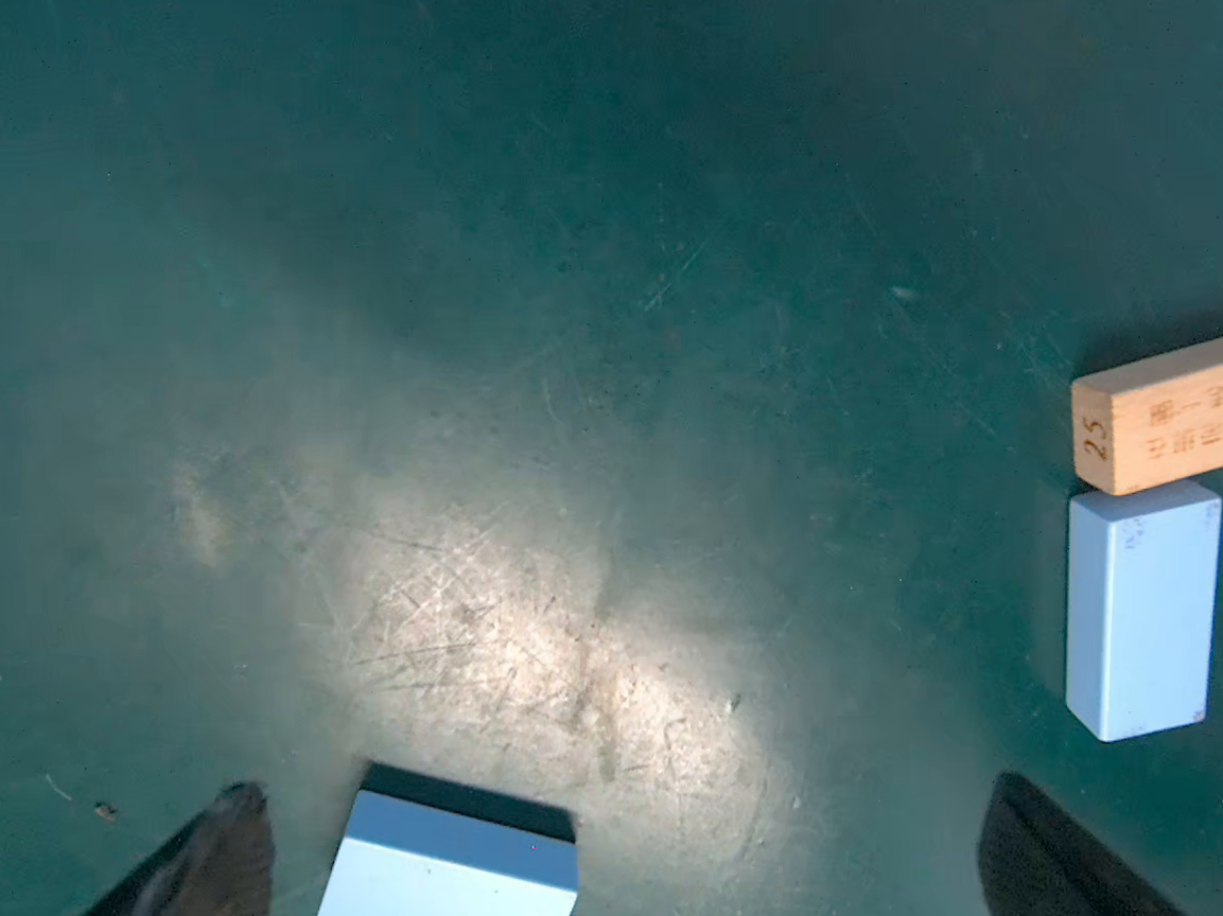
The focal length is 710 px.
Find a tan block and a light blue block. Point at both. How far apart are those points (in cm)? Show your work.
Tan block: pixel (1222, 402), depth ≈ 16.3 cm
Light blue block: pixel (1143, 539), depth ≈ 17.0 cm
Difference across the image ≈ 3.4 cm
Depth difference = 17.0 − 16.3 = 0.7 cm
Straight-line distance = √(difference across the image² + depth difference²) = √(3.4² + 0.7²) = 3.5 cm
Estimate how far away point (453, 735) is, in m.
0.181
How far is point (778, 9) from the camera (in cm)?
14.6
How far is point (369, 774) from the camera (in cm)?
18.2
